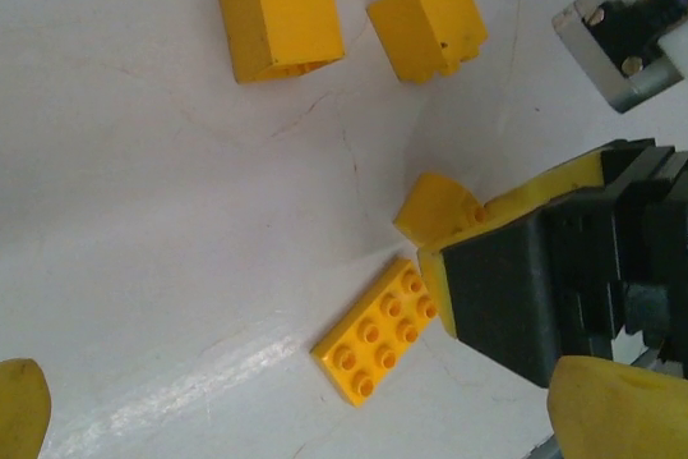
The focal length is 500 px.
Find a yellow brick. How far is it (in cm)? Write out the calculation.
Location: (429, 24)
Edge pixels: (386, 49), (476, 6)
Span in pixels = sqrt((476 - 386)^2 + (49 - 6)^2) = 100 px
True span ≈ 4.3 cm
Distance = focal length * true span / span in pixels = 500 * 4.3 / 100 = 21.5 cm
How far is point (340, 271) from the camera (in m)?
0.23
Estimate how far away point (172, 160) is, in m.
0.19
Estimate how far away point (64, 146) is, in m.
0.17
